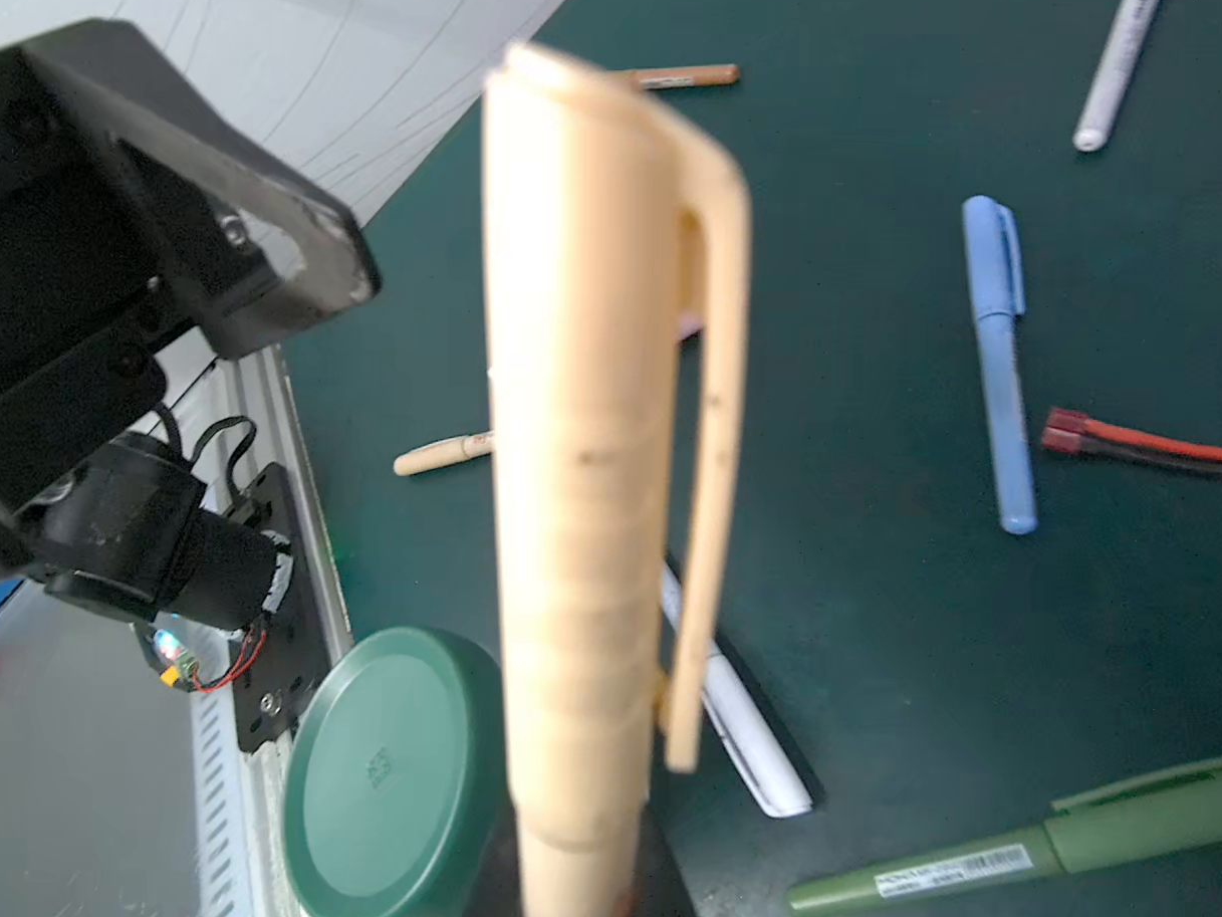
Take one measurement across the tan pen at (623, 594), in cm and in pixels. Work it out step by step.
Actual size ~ 7.2 cm
Edges: (613, 74), (630, 909)
Apparent size = sqrt((630 - 613)**2 + (909 - 74)**2) = 835 px
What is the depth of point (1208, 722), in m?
0.19
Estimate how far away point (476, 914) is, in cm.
7.1
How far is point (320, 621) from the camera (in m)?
0.42
